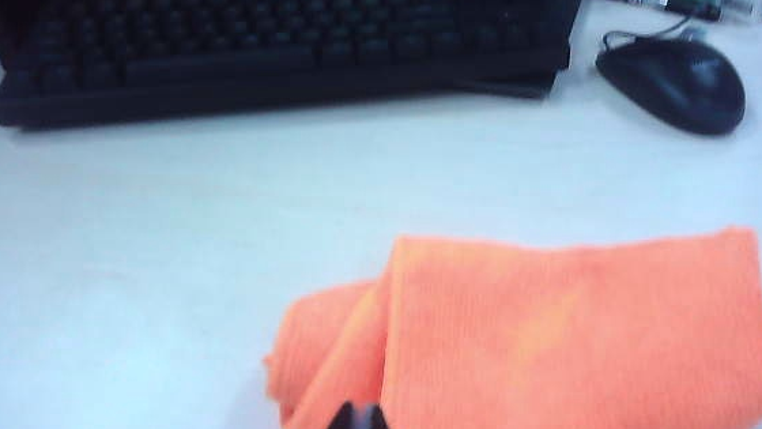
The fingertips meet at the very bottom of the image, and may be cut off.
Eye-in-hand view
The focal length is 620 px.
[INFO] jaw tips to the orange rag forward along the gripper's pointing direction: 8.4 centimeters
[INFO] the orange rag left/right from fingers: Right by 4.3 centimeters
